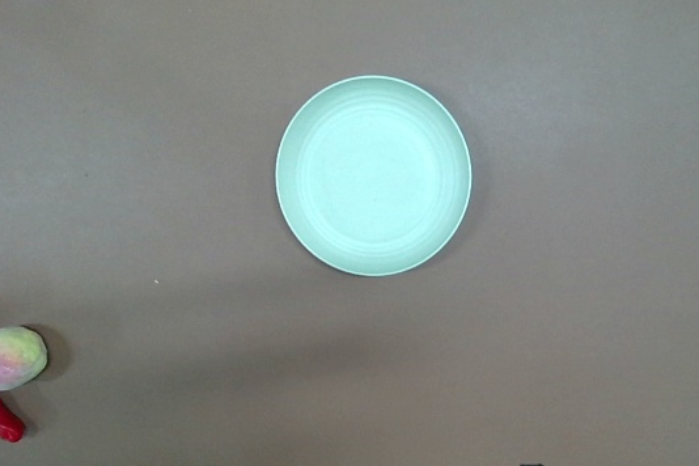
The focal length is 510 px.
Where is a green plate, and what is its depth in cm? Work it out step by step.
Position in the image: (372, 166)
Endpoints: (373, 76), (373, 275)
Span in the image = 275 - 76 = 199 px
True span ≈ 22.8 cm
Depth = focal length · true span / span in the image = 510 · 22.8 / 199 = 58.4 cm
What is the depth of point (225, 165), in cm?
60.6
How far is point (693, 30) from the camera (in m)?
0.563
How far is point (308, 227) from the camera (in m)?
0.606
